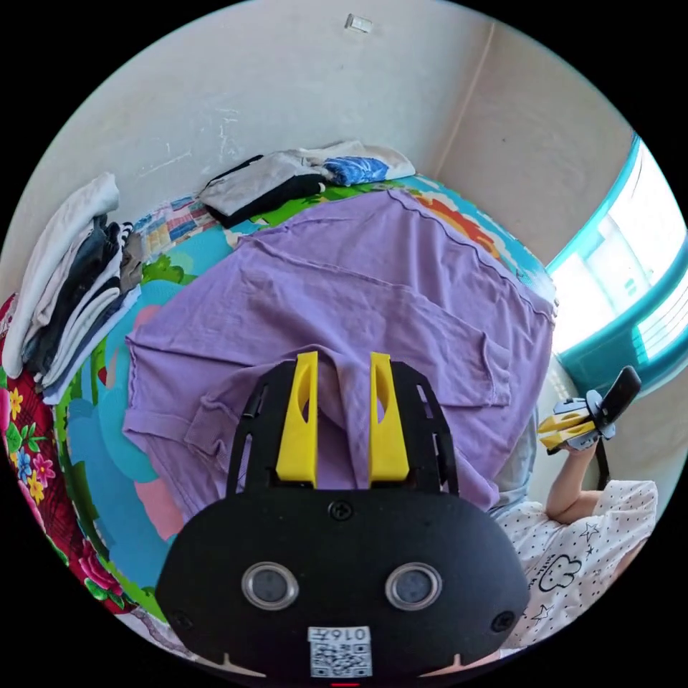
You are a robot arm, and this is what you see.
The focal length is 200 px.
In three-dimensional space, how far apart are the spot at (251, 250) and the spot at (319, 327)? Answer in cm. 20.4 centimeters
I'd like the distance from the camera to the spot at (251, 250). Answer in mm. 308 millimeters
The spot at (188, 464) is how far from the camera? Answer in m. 0.174 meters
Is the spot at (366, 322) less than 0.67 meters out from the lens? Yes
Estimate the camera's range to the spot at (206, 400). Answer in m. 0.192 meters
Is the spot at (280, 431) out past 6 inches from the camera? No
